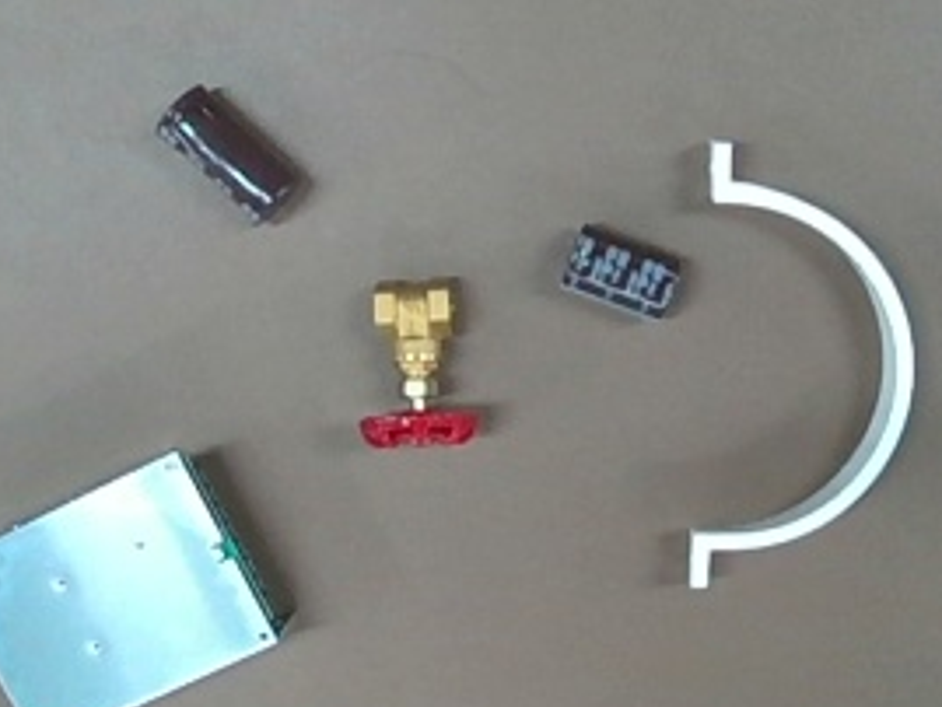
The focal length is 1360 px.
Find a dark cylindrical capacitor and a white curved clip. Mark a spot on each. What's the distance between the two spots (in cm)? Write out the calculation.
Dark cylindrical capacitor: pixel (201, 124), depth ~ 58.9 cm
White curved clip: pixel (894, 404), depth ~ 59.0 cm
Offset in the image plane ~ 32.5 cm
Depth offset = 59.0 - 58.9 = 0.1 cm
Total distance = sqrt(offset in the image plane**2 + depth offset**2) = sqrt(32.5**2 + 0.1**2) = 32.5 cm
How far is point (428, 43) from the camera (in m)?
0.602
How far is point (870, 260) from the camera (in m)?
0.580
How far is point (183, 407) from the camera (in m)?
0.638
